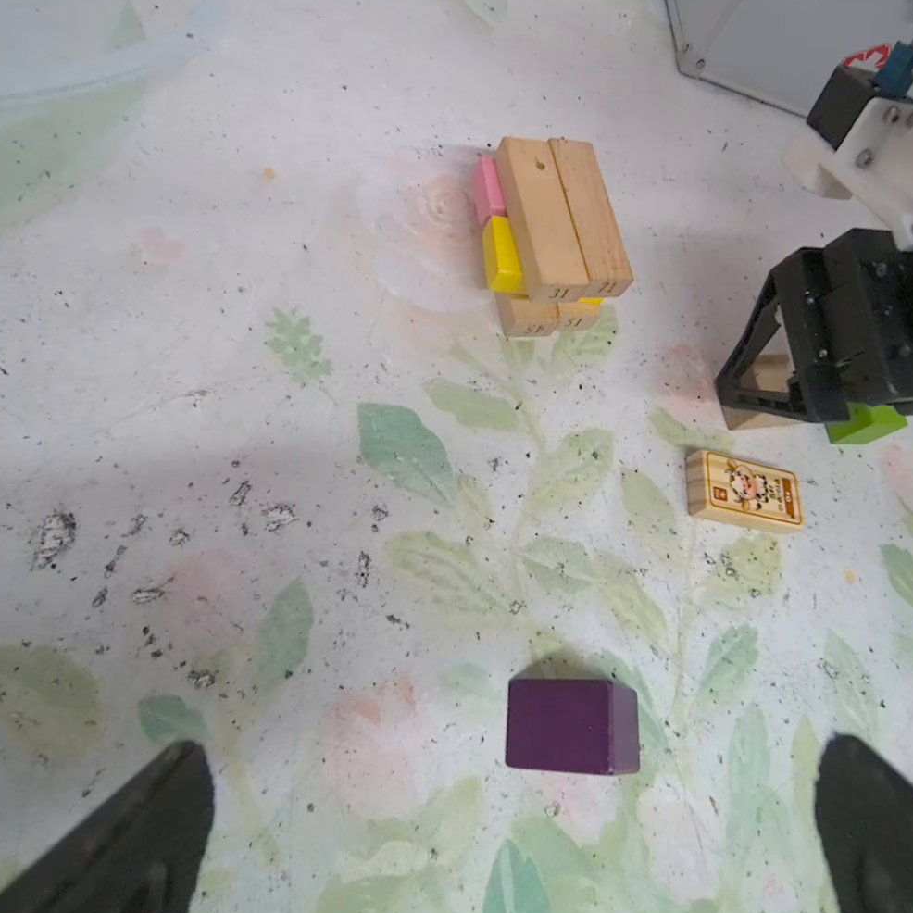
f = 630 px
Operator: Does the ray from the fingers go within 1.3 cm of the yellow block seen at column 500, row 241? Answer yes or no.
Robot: no
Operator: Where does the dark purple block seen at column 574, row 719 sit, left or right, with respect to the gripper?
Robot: Right, I think.
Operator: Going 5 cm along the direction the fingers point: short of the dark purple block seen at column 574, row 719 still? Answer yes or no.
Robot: yes
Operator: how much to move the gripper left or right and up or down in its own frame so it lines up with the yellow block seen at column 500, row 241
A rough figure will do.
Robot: To center the yellow block seen at column 500, row 241 on the tool axis, the gripper moves 1 cm left and 3 cm up.
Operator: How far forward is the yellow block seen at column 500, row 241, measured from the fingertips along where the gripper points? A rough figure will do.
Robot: Still 23 cm.
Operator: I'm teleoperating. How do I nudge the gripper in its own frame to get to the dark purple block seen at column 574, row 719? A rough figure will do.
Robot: You'd move 2 cm right, 11 cm down and 10 cm forward.
